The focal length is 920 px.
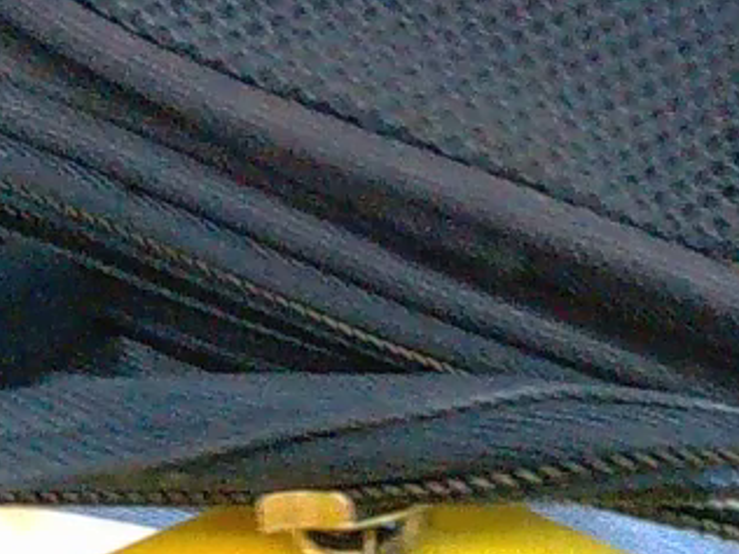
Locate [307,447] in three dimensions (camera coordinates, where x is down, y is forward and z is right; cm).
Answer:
(1.4, 8.0, -0.5)

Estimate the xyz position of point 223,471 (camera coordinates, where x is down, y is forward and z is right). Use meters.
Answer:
(0.016, 0.080, -0.013)

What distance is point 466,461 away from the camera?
7.9cm

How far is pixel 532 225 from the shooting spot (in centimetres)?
9.1

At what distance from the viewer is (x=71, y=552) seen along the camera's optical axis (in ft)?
0.533

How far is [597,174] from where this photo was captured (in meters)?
0.091

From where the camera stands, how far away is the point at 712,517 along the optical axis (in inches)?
3.44

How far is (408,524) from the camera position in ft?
0.260

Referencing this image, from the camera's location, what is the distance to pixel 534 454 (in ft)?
0.262

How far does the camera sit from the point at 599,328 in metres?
0.100

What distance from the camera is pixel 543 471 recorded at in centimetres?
8.0

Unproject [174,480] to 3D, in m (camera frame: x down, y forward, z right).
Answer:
(0.017, 0.080, -0.017)
